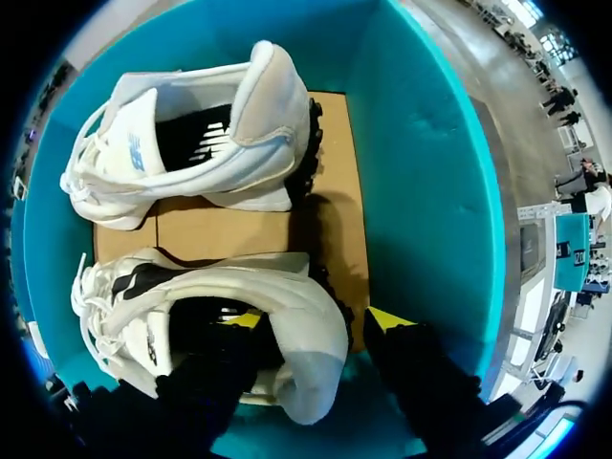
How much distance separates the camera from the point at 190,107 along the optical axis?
110 mm

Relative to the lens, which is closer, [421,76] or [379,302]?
[421,76]

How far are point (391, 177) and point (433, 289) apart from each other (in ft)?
0.249

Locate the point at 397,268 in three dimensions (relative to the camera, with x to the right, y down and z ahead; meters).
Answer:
(0.054, 0.023, 0.130)

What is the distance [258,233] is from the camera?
6.77 inches

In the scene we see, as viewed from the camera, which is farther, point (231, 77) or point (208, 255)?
point (208, 255)

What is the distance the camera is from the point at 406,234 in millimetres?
115

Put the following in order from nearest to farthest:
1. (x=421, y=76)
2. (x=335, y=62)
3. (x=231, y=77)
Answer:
1. (x=421, y=76)
2. (x=231, y=77)
3. (x=335, y=62)

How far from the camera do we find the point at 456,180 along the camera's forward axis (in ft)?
0.220

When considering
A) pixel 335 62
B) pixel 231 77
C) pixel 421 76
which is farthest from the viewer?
pixel 335 62

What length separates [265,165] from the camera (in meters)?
0.097

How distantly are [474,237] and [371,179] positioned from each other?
109 millimetres

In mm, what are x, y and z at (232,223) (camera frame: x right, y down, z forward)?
(-78, -11, 169)

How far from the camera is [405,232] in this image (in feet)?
0.379

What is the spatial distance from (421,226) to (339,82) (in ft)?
0.553

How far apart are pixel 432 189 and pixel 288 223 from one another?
4.84 inches

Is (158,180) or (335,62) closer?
(158,180)

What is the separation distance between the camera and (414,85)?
0.246 feet

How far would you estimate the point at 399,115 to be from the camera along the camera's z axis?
9.9 cm

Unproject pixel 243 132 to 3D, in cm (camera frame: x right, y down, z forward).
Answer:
(-3.1, -4.2, 7.1)

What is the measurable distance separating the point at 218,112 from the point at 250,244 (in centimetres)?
11.6

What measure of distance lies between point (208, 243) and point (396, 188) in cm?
16.2

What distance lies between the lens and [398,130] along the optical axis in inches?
4.09
